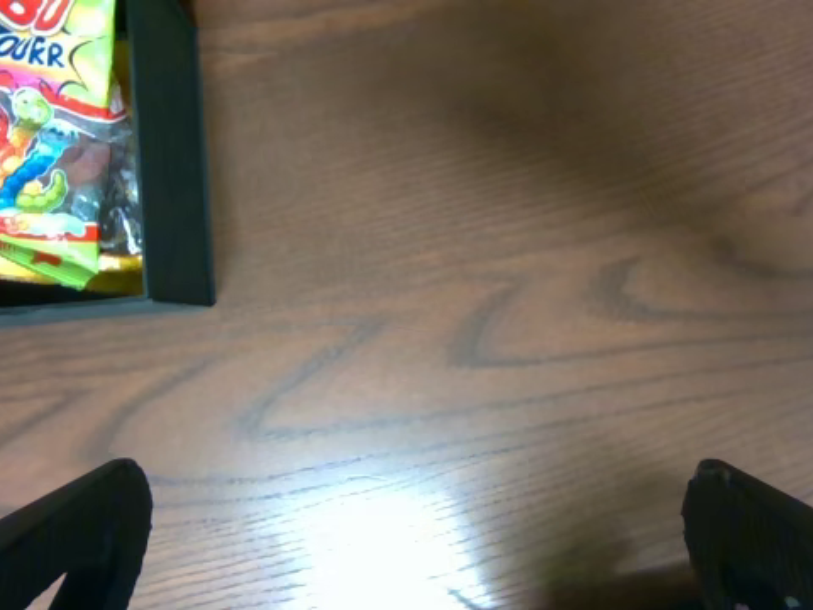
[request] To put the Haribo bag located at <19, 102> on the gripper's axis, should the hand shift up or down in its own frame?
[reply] Up.
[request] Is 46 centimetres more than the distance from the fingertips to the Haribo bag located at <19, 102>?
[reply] Yes.
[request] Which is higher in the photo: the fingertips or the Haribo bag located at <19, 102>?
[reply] The Haribo bag located at <19, 102>.
